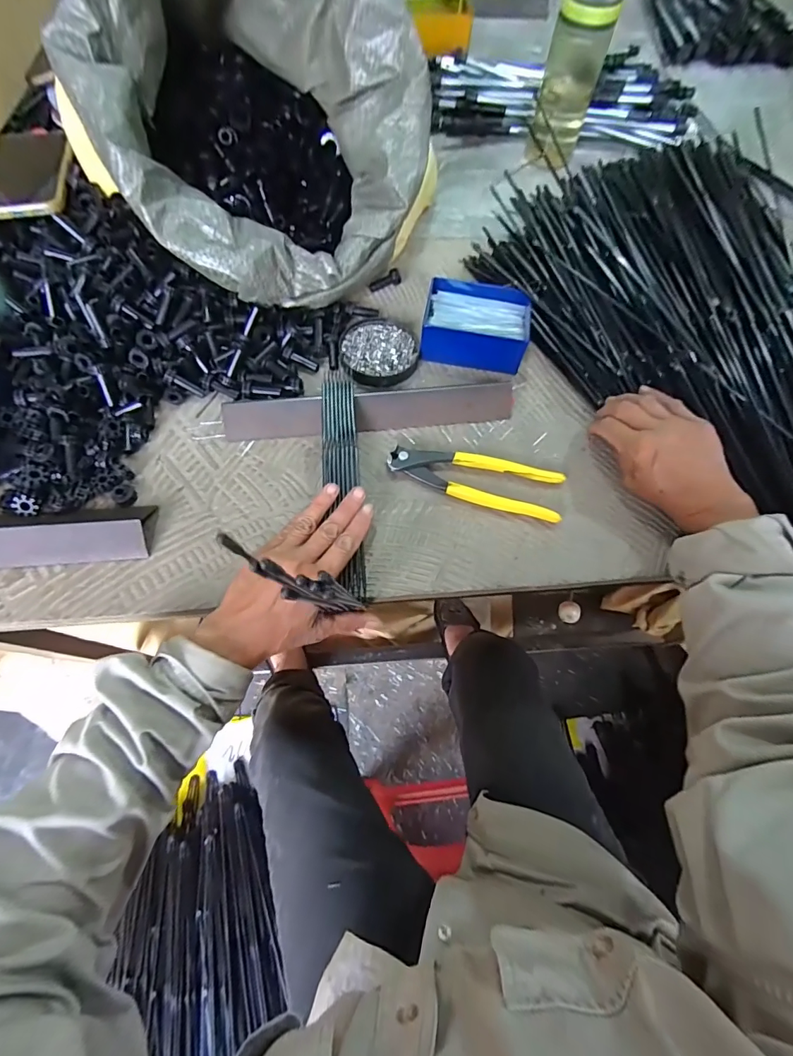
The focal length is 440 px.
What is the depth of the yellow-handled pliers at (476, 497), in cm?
40.3
